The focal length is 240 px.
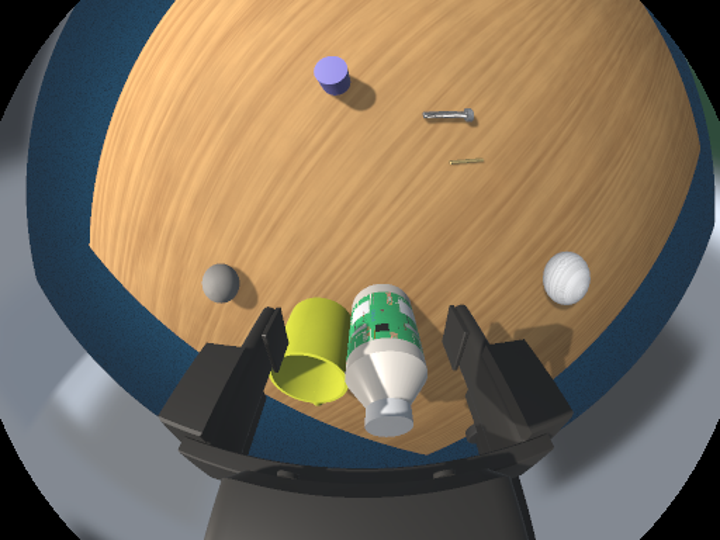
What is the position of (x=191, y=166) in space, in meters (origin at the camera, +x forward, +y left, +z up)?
(0.183, 0.165, 0.102)

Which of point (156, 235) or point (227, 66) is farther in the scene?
point (156, 235)

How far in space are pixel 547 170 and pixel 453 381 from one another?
28.6 cm

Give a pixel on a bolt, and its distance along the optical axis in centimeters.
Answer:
(450, 114), 15.6 centimeters

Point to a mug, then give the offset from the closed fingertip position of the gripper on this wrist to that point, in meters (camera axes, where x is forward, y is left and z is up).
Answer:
[322,341], offset (0.073, 0.032, -0.030)

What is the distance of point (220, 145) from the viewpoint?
17.6cm

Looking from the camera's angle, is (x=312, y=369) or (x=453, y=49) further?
(x=312, y=369)

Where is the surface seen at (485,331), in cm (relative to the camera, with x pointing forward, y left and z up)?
(25.5, -15.0, -7.3)

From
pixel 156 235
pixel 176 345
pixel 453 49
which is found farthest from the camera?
pixel 176 345

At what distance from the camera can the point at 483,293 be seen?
9.17 inches

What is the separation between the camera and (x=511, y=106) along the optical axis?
0.497ft

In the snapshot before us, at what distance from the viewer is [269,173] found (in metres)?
0.189

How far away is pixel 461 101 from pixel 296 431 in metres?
2.638

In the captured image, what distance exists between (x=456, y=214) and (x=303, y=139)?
14.6 centimetres

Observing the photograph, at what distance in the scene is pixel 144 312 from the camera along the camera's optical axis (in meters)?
1.437

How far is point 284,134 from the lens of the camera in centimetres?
17.4

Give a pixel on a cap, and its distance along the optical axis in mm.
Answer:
(332, 75), 128 mm

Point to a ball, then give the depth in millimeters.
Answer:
[221, 283], 198 millimeters

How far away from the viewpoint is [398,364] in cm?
14.5

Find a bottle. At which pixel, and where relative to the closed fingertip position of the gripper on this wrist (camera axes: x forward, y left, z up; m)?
(384, 359), offset (0.033, -0.013, -0.030)

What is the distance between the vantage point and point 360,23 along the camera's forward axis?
12.7 cm

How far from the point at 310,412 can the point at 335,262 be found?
0.270 m
